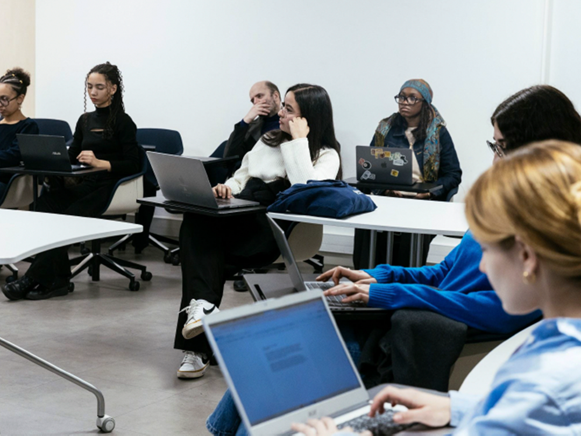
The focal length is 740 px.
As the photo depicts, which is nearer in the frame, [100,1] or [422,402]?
[422,402]

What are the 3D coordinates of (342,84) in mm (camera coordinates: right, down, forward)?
(384, -975, 5430)

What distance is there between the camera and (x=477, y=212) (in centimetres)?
87

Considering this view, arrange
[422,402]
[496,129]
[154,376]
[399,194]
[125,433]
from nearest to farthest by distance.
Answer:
[422,402]
[496,129]
[125,433]
[154,376]
[399,194]

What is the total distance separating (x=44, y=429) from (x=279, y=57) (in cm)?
379

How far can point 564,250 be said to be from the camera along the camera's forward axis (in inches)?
32.1

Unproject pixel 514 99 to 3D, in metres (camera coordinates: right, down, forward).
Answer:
(0.52, -0.28, 1.74)

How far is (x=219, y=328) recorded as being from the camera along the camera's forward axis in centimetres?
100

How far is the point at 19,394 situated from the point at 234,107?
3.47 m

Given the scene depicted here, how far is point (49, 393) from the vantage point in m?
2.78

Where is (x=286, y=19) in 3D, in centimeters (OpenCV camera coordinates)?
(-3, -150, 559)

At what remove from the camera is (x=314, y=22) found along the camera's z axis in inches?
217

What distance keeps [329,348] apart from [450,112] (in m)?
4.23

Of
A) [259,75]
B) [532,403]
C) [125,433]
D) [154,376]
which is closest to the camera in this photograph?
[532,403]

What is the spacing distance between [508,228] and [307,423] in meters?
0.41

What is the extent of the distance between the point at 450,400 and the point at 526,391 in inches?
10.8

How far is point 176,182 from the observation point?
3144mm

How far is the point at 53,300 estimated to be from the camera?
4147mm

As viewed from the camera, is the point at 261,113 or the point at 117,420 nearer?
the point at 117,420

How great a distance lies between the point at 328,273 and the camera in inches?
79.4

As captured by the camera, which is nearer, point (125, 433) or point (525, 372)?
point (525, 372)

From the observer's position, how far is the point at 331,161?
11.1ft

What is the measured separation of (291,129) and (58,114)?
3.85 m
